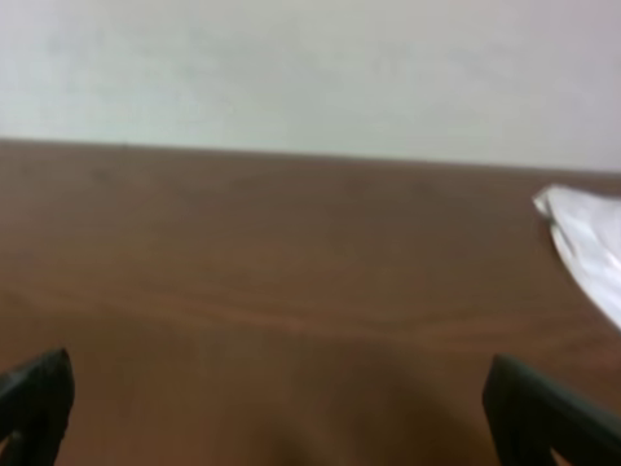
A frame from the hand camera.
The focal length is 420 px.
Which is nearer in depth, pixel 198,211 or pixel 591,325?
1: pixel 198,211
2: pixel 591,325
Answer: 2: pixel 591,325
Using depth, how far is pixel 189,212 from pixel 271,253?
1: 11.8 cm
2: 24.3 cm
3: 5.7 cm
4: 49.9 cm
Answer: 1: 11.8 cm
Can you tell how far pixel 43,295 is from the camera?
1: 33.6 cm
2: 21.0 cm
3: 53.8 cm
Answer: 1: 33.6 cm
Which of pixel 600,324 and pixel 189,212 is at the front, depth-wise?
1: pixel 600,324
2: pixel 189,212
Answer: 1: pixel 600,324
I'd like to know the distance between pixel 43,295 and pixel 221,333.
1: 106.3 cm
2: 16.0 cm
3: 30.1 cm
4: 56.6 cm
Answer: 2: 16.0 cm
